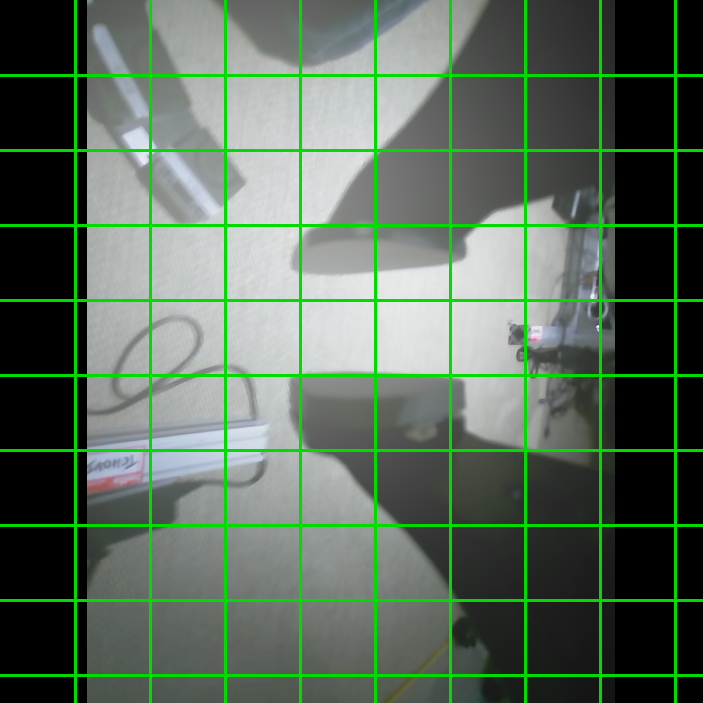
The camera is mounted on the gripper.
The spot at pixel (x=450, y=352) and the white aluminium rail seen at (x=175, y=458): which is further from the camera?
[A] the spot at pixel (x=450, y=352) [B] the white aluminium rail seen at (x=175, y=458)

A

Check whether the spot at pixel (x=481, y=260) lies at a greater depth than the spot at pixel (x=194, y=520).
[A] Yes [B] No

A

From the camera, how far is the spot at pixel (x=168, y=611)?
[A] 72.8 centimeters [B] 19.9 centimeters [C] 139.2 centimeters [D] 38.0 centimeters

A

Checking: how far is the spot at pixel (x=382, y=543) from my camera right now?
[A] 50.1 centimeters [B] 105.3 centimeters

B

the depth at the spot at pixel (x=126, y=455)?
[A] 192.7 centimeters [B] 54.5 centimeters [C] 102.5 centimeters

B

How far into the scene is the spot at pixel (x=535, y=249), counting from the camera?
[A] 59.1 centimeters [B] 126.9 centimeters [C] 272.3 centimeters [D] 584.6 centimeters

B

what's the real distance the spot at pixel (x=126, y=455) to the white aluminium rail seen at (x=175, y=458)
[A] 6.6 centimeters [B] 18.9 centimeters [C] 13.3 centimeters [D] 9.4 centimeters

A

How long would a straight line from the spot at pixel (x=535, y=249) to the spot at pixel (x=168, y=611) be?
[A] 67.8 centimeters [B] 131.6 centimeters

B

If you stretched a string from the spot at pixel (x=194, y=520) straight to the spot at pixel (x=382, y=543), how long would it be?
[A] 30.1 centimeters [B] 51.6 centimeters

B

